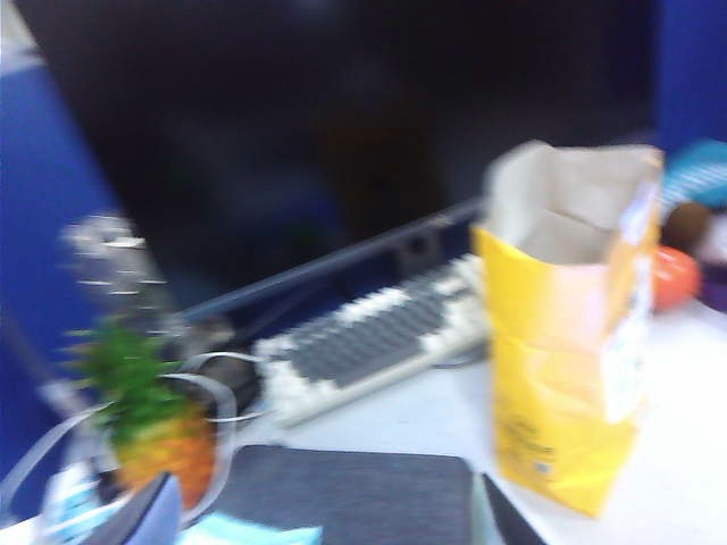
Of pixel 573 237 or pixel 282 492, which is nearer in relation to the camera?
pixel 573 237

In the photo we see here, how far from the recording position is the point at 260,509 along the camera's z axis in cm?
50.6

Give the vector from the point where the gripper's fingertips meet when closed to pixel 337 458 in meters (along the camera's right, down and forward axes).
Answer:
(-0.027, 0.154, 0.442)

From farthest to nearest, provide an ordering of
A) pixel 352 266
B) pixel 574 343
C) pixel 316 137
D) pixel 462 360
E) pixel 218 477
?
pixel 352 266 → pixel 462 360 → pixel 218 477 → pixel 316 137 → pixel 574 343

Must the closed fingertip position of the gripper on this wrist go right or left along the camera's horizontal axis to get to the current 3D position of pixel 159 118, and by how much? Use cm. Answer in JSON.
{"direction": "left", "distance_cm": 17.7}

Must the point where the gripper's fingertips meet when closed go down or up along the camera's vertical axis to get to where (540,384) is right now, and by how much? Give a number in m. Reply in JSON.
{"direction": "down", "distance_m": 0.041}

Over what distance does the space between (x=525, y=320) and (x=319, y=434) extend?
1.134ft

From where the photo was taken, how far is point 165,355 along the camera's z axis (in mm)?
583

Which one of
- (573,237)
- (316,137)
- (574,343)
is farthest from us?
(316,137)

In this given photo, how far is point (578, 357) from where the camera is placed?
1.128 ft

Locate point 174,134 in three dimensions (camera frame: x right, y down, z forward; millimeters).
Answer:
(-177, -125, 462)

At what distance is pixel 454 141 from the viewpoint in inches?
22.03

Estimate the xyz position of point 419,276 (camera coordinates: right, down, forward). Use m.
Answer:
(0.066, 0.004, 0.732)

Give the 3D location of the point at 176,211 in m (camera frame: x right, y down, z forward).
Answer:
(-0.188, -0.059, 0.494)

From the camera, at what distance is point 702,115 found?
0.823m

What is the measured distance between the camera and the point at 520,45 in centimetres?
53.7

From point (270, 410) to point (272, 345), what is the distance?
0.087 metres

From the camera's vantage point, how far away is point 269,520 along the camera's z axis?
0.492 m

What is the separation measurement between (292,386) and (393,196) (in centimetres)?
25.9

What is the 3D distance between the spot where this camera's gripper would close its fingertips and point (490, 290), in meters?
0.282

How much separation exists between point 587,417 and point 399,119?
32.8 cm

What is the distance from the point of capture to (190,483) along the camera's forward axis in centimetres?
52.6

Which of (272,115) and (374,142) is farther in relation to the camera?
(374,142)

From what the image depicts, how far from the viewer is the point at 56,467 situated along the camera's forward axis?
616mm

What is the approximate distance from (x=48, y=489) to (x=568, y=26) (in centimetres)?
76.7

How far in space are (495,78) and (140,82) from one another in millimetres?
345

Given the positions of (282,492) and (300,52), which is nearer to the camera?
(300,52)
